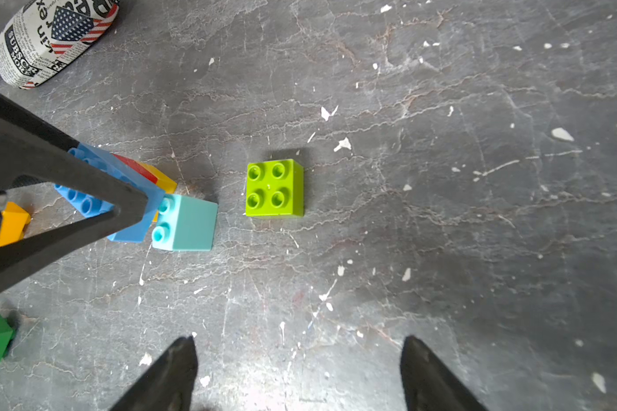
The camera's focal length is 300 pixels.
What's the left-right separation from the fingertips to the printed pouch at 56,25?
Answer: Left by 230mm
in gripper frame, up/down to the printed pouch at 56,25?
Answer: Up by 86mm
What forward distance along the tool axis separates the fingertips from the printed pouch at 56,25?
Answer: 242mm
